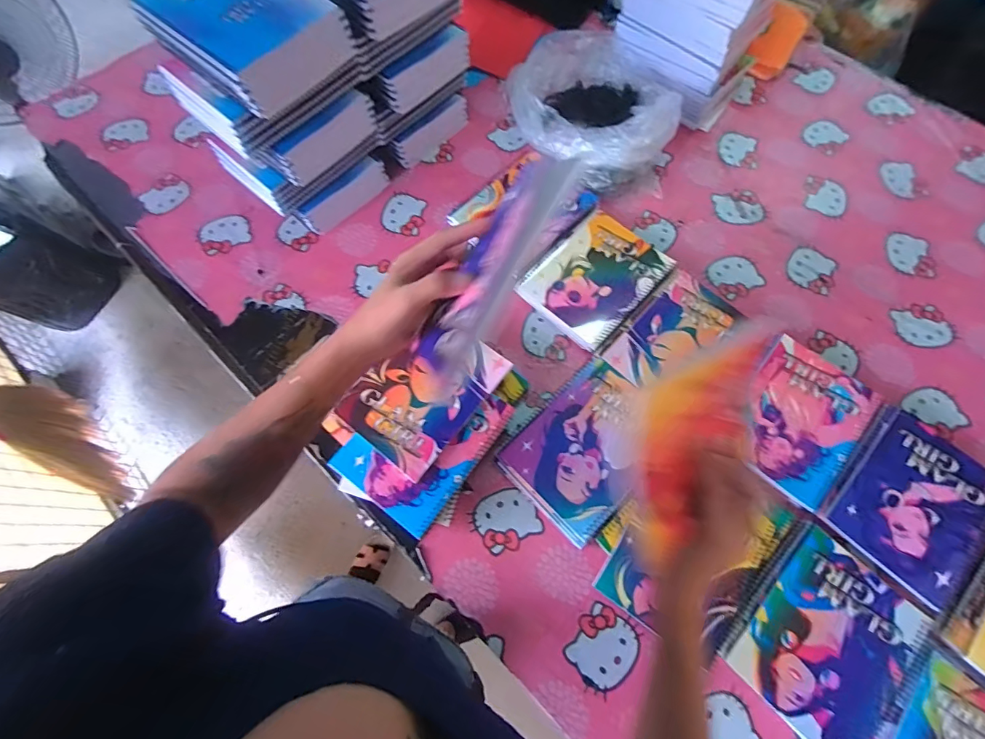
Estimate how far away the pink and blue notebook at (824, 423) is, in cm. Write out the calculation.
Opposite edges: (834, 365), (764, 478)
Real size ~ 17.5 cm
Size in pixels = sqrt((834 - 764)**2 + (478 - 365)**2) = 133 px
Focal length ~ 460 px
Depth = focal length * real size / size in pixels = 460 * 17.5 / 133 = 60.5 cm
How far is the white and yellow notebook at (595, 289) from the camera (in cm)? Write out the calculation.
Opposite edges: (636, 234), (552, 322)
Real size ~ 18.4 cm
Size in pixels = sqrt((636 - 552)**2 + (322 - 234)**2) = 122 px
Depth = focal length * real size / size in pixels = 460 * 18.4 / 122 = 69.4 cm
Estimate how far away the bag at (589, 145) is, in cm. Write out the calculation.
Opposite edges: (530, 52), (654, 165)
Real size ~ 28.7 cm
Size in pixels = sqrt((654 - 530)**2 + (165 - 52)**2) = 168 px
Depth = focal length * real size / size in pixels = 460 * 28.7 / 168 = 78.6 cm
